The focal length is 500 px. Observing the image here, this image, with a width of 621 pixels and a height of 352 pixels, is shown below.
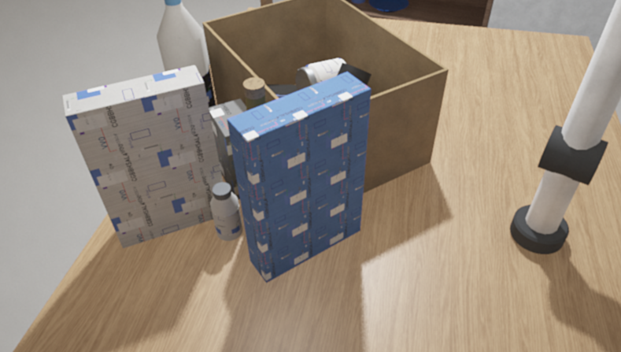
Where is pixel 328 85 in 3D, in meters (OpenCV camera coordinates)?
(0.025, -0.126, 0.705)

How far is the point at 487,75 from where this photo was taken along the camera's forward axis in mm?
1265

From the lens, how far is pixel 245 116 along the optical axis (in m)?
0.656

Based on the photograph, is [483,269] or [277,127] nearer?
[277,127]

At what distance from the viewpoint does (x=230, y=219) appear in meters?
0.859

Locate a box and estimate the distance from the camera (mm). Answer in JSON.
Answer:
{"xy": [301, 172], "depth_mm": 715}

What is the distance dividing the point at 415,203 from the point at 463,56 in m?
0.572

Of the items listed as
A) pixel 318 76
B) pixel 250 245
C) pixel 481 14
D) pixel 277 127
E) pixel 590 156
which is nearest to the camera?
pixel 277 127

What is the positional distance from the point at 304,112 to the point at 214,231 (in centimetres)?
35.2

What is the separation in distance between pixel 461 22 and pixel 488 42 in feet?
2.415

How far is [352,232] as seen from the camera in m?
0.893

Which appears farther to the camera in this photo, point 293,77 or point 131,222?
point 293,77

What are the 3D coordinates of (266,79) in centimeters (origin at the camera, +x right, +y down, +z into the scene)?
(-10.4, -22.7, 119.2)

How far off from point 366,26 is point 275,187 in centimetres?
50.3

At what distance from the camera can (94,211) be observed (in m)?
2.240

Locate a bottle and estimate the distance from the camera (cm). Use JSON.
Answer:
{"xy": [226, 213], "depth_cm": 84.6}

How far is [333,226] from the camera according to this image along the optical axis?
33.28 inches

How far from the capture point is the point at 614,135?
1.089 m

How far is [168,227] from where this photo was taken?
2.947 ft
